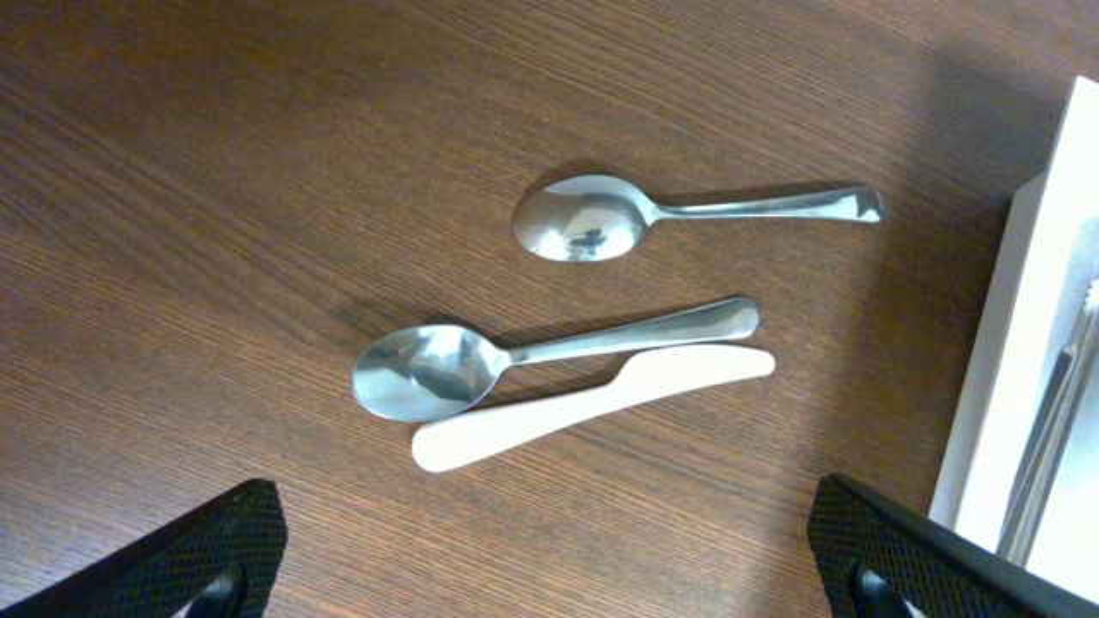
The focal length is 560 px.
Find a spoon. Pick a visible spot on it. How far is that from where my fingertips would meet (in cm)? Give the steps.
Where the fingertips would meet: at (546, 508), depth: about 9.5 cm
Spoon: at (581, 222), depth: about 26.7 cm
Ahead = object depth - fingertip depth = 26.7 - 9.5 = 17.2 cm
Right of the fingertips: about 1.5 cm
Down from the fingertips: about -7.6 cm
Straight-line distance = sqrt(ahead^2 + right^2 + down^2) = sqrt(17.2^2 + 1.5^2 + (-7.6)^2) = 18.9 cm
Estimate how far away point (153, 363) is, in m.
0.249
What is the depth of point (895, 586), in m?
0.074
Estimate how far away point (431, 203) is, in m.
0.271
